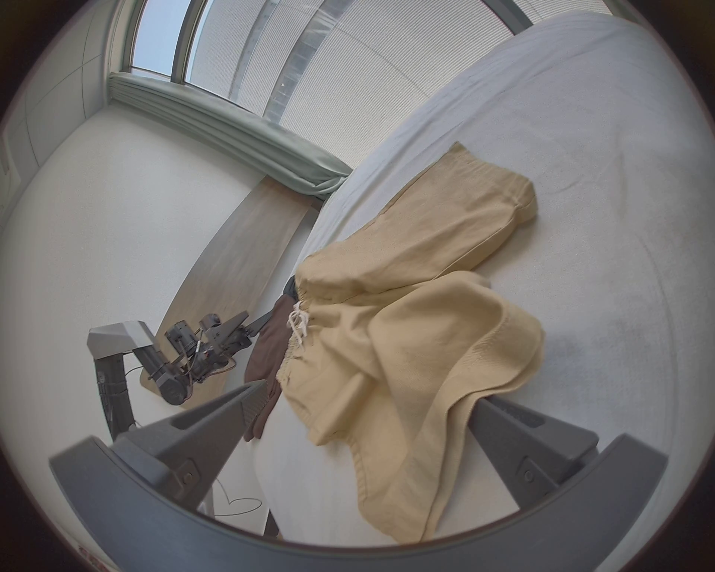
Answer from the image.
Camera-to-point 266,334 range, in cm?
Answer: Around 53.0 centimeters.
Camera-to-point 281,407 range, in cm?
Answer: Around 35.3 centimeters.
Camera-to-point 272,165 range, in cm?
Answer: Around 105.7 centimeters.
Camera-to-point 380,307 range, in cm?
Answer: Around 21.3 centimeters.
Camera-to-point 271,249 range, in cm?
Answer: Around 104.8 centimeters.
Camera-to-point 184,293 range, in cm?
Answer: Around 73.3 centimeters.
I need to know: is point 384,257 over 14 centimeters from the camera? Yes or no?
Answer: Yes.
